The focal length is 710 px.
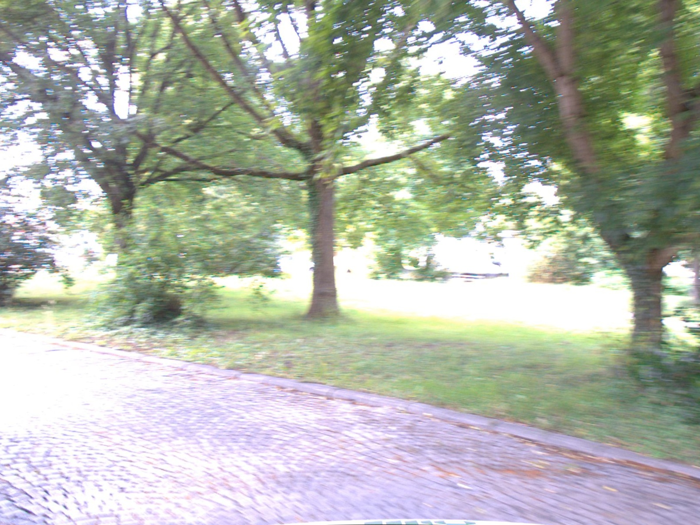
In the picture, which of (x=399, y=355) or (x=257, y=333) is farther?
(x=257, y=333)

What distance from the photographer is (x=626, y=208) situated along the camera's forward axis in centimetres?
577

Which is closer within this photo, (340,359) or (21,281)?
(340,359)

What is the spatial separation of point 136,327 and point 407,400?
263 inches

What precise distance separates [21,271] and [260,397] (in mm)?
10929

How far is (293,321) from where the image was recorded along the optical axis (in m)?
14.7

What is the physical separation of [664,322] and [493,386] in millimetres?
2384

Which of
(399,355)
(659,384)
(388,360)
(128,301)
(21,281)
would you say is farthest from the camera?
(21,281)

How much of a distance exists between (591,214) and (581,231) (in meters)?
0.17

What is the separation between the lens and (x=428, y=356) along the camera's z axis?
9.72 meters

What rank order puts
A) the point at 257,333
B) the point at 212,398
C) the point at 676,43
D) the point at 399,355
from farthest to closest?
the point at 257,333, the point at 399,355, the point at 212,398, the point at 676,43

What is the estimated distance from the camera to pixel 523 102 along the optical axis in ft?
25.9

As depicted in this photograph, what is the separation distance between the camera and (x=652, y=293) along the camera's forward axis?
300 inches

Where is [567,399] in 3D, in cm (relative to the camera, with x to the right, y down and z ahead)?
(206, 124, 662)

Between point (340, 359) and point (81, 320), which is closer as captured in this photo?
point (340, 359)

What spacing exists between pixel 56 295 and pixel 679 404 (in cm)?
1815

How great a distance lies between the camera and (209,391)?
777 centimetres

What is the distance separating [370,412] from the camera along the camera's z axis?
699cm

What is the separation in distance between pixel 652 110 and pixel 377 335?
5.72 m

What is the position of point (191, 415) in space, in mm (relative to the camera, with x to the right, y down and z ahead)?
(-1472, 1361, 6677)

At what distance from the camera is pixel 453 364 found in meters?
8.81

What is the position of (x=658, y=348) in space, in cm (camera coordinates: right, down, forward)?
(289, 77, 650)

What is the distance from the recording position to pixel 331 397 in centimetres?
747
